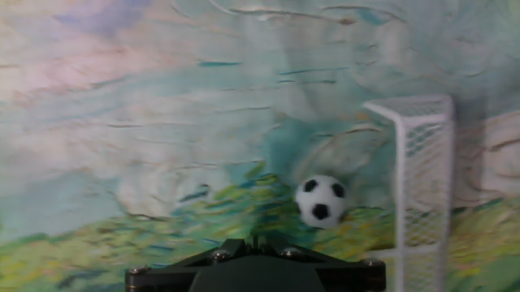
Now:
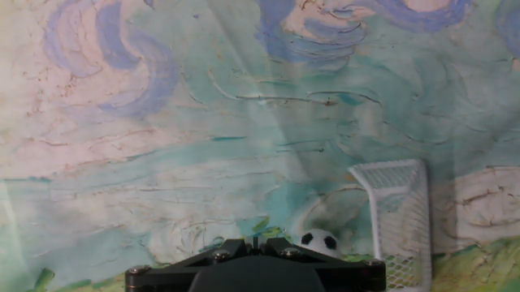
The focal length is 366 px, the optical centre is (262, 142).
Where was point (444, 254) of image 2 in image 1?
[465, 208]
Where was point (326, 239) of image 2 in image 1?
[333, 187]
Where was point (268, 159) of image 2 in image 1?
[267, 91]
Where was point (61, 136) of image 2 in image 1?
[7, 54]
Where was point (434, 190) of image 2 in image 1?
[460, 133]
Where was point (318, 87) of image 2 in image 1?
[333, 0]
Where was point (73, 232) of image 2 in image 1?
[26, 175]
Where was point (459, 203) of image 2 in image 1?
[487, 149]
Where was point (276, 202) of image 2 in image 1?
[275, 144]
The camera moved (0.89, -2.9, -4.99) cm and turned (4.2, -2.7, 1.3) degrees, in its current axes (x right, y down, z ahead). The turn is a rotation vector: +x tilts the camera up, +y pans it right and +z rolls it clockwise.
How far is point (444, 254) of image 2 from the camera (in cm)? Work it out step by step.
Match in image 1: (465, 208)
Lens distortion: small
Without the rotation = (465, 208) rotated by (-4.2, 2.7, -1.3) degrees = (494, 233)
Shift in x = 494 − 444 = 50 px
Pixels from centre = 494 − 262 = 232 px
Depth = (focal length × move right − pixels from centre × move ahead) / shift = (366 × 0.89 − 232 × (-4.99)) / 50 = (325.74 − (-1157.68)) / 50 = 1483.42 / 50 = 29.7 cm
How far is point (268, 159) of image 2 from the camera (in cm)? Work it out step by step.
Match in image 1: (267, 91)
Lens distortion: small
Without the rotation = (267, 91) rotated by (-4.2, 2.7, -1.3) degrees = (283, 118)
Shift in y = 118 − 159 = -41 px
Pixels from centre = 118 − 142 = -24 px
Depth = (focal length × move down − pixels from centre × move ahead) / shift = (366 × (-2.9) − (-24) × (-4.99)) / (-41) = (-1061.4 − 119.76) / (-41) = -1181.16 / (-41) = 28.8 cm
